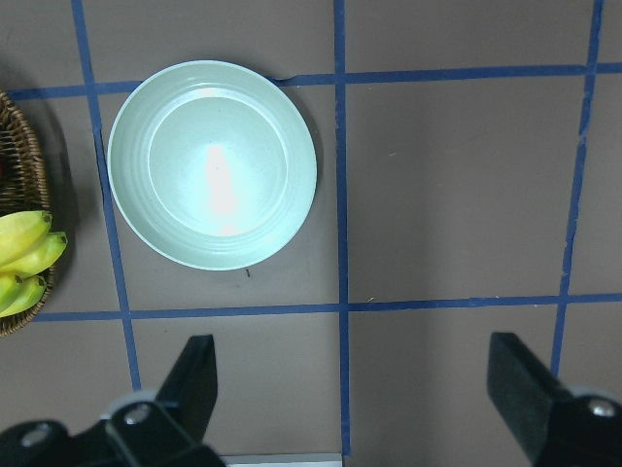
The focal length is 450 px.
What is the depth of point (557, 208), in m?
0.466
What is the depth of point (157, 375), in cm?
51.6
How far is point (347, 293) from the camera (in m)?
0.490
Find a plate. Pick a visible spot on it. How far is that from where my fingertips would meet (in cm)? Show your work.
Where the fingertips would meet: pixel (351, 342), depth: about 15.9 cm
Plate: pixel (212, 170), depth: about 44.7 cm
Forward = object depth - fingertip depth = 44.7 - 15.9 = 28.8 cm
Right of the fingertips: about -11.6 cm
Down from the fingertips: about -9.9 cm
Distance = sqrt(forward^2 + right^2 + down^2) = sqrt(28.8^2 + (-11.6)^2 + (-9.9)^2) = 32.6 cm
